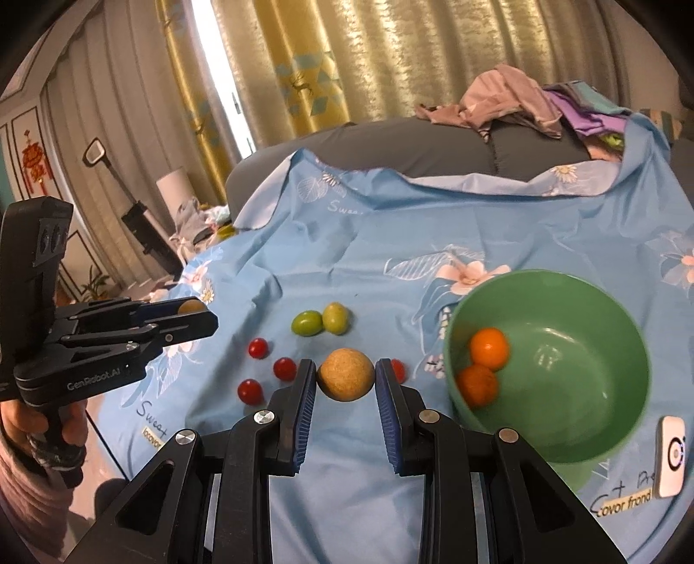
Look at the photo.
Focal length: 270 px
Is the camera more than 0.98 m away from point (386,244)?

No

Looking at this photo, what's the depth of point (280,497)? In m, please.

Point (280,497) lies at roughly 0.18 m from the camera.

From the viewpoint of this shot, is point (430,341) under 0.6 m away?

Yes

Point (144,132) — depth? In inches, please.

Measured from the camera, point (144,132) is 36 in away.

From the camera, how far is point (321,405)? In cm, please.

The depth of point (321,405) is 27 cm.

